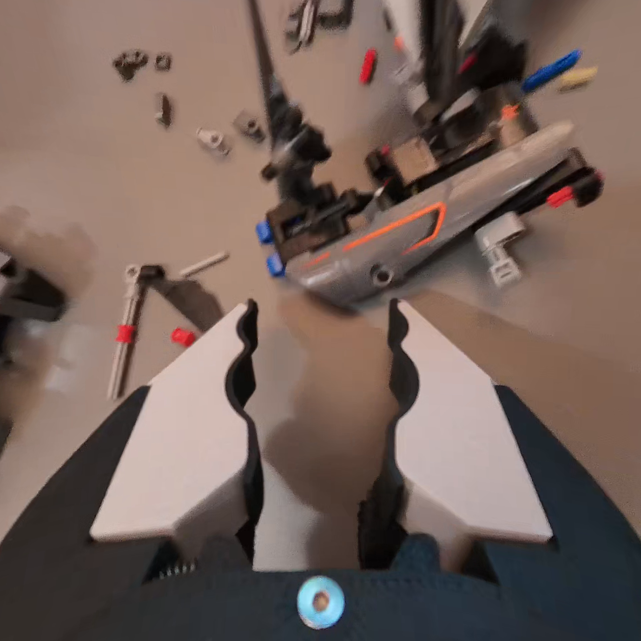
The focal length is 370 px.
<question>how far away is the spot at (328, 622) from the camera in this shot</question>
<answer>around 4.7 centimetres</answer>
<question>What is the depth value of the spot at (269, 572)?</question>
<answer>around 5.0 centimetres</answer>
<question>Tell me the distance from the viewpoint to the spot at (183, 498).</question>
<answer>around 6.4 centimetres</answer>
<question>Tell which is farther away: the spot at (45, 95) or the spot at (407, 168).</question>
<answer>the spot at (45, 95)</answer>
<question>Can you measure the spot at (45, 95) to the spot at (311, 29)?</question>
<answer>around 15.4 centimetres</answer>
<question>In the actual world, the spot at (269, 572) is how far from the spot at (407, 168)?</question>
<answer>around 13.4 centimetres</answer>
